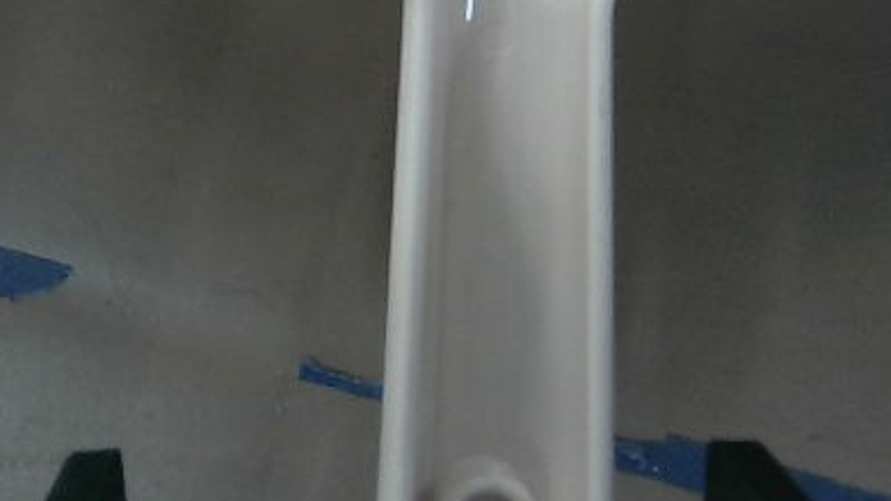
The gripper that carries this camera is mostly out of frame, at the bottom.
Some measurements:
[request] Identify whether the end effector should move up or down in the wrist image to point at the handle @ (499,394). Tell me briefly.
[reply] Up, toward the handle @ (499,394).
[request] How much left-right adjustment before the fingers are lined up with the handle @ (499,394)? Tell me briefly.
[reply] Best guess: 0.4 inches right.
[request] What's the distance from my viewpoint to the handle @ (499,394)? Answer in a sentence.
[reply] I'd estimate 5.6 inches.
